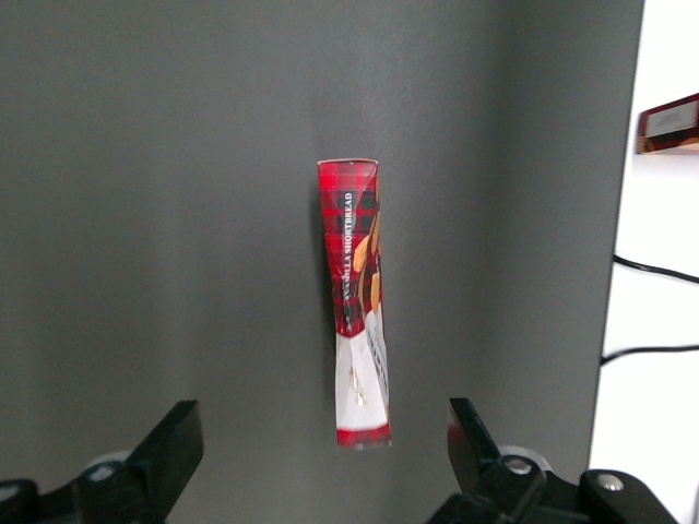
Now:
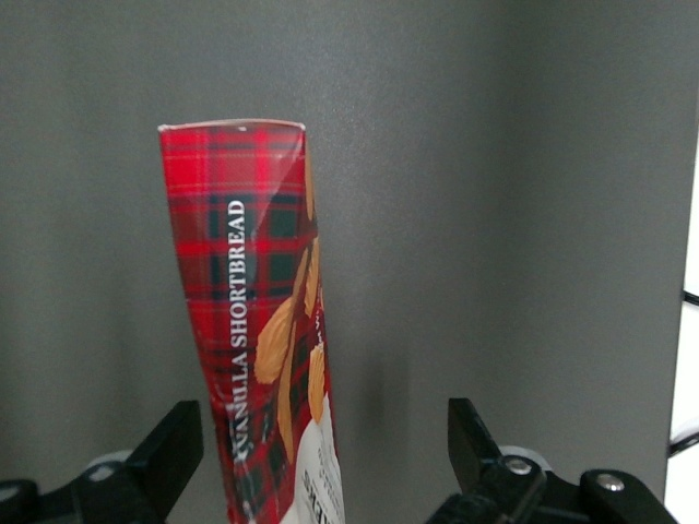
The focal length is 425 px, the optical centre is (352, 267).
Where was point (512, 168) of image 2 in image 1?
[498, 173]
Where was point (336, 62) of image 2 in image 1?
[393, 111]
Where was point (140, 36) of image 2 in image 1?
[286, 100]
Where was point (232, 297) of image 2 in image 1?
[345, 232]
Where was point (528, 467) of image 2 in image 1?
on the gripper
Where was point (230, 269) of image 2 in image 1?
[345, 221]
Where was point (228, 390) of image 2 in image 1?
[343, 270]
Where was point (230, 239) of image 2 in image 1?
[346, 209]
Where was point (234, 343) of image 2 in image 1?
[346, 251]
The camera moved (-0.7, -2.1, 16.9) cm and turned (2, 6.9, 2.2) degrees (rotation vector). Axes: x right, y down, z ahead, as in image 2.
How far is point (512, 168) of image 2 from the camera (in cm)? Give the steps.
Match in image 1: (498, 173)
Lens distortion: small
Without the rotation = (498, 173) rotated by (-2, -6.9, -2.2) degrees = (439, 187)
Parallax in x = 439 - 512 = -73 px
Pixels from centre = 439 - 352 = 87 px
Depth = (focal length * move right - pixels from centre * move ahead) / parallax = (425 * (-0.7) - 87 * 16.9) / (-73) = (-297.5 - 1470.3) / (-73) = -1767.8 / (-73) = 24.2 cm
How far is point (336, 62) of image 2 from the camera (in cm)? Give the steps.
Match in image 1: (393, 111)
Lens distortion: small
Without the rotation = (393, 111) rotated by (-2, -6.9, -2.2) degrees = (336, 128)
Parallax in y = 128 - 62 = 66 px
Pixels from centre = 128 - 267 = -139 px
Depth = (focal length * move down - pixels from centre * move ahead) / parallax = (425 * (-2.1) - (-139) * 16.9) / 66 = (-892.5 - (-2349.1)) / 66 = 1456.6 / 66 = 22.1 cm
